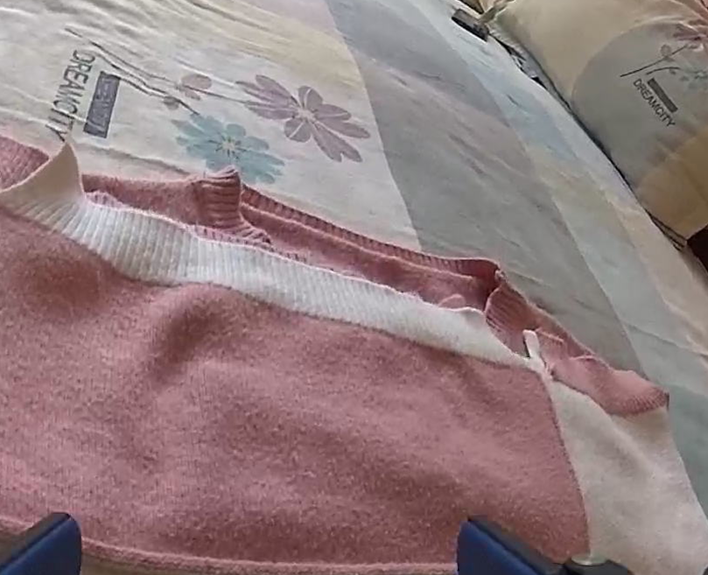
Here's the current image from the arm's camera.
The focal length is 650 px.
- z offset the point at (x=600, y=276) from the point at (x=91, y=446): 42 centimetres
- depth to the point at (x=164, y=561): 17 centimetres
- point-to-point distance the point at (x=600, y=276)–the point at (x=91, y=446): 53 centimetres
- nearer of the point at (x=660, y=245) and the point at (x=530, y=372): the point at (x=530, y=372)
